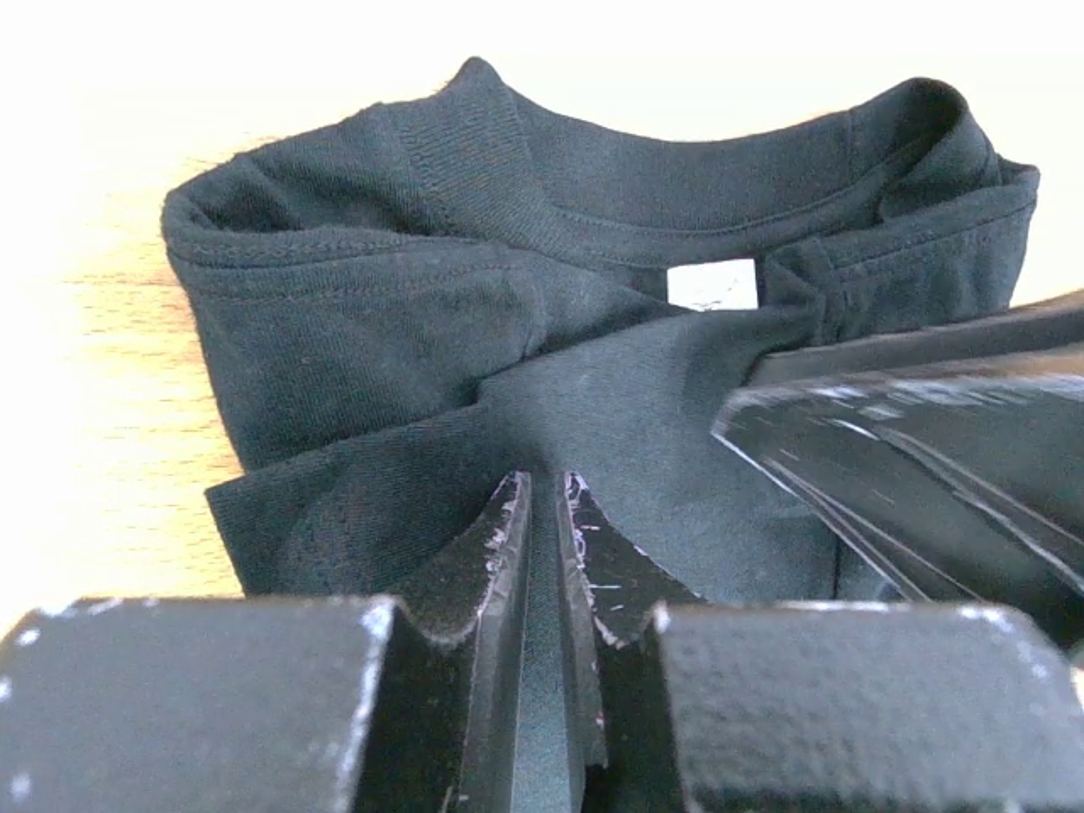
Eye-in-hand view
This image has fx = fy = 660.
The small white tag near (x=712, y=285) sits 17.8 centimetres from the camera.
For the small white tag near (x=712, y=285), the width is 1.2 centimetres.
